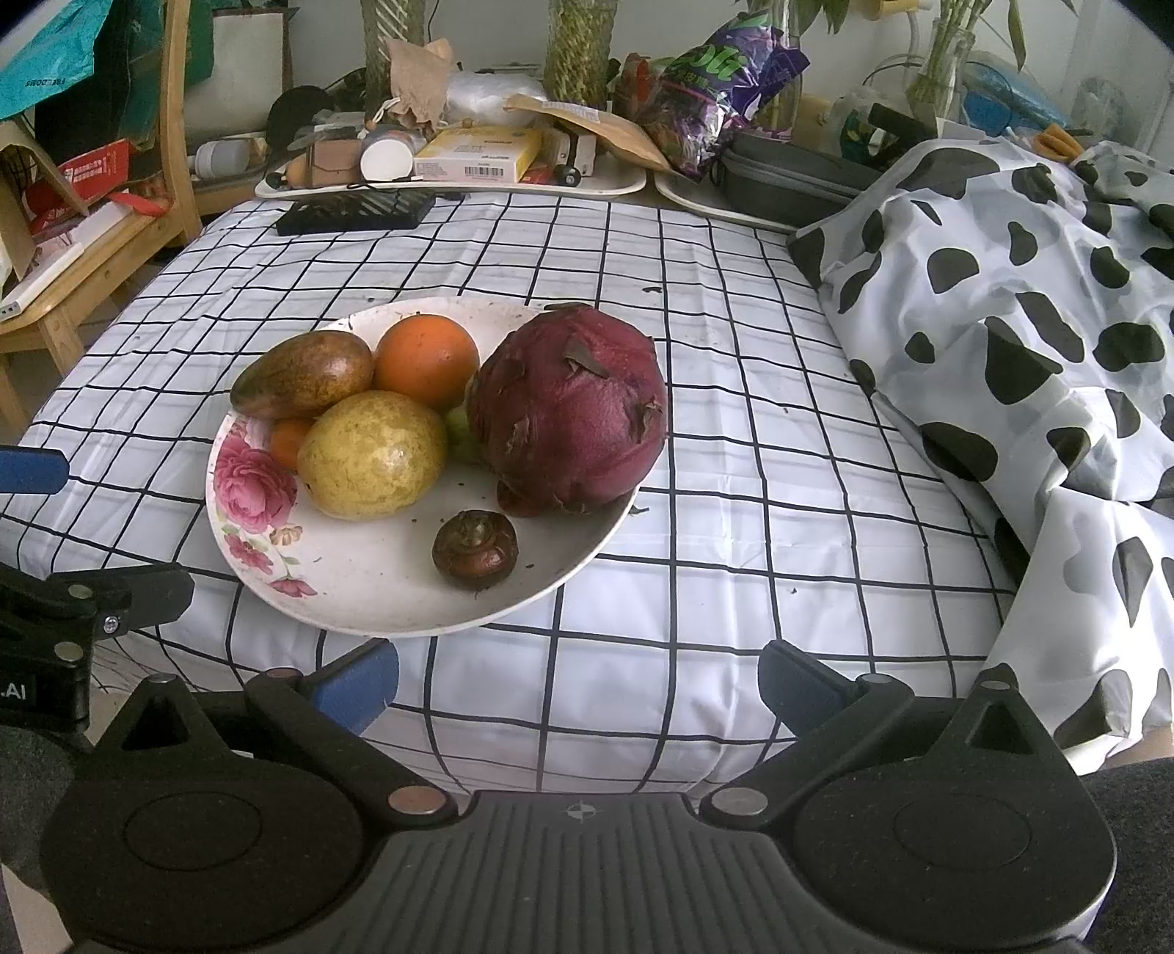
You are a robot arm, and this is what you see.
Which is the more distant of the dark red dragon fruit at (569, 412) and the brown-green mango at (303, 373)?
brown-green mango
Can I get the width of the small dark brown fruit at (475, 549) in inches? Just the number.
1.3
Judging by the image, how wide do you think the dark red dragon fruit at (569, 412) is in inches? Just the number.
2.8
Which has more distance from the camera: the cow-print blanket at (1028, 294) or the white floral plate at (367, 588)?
cow-print blanket
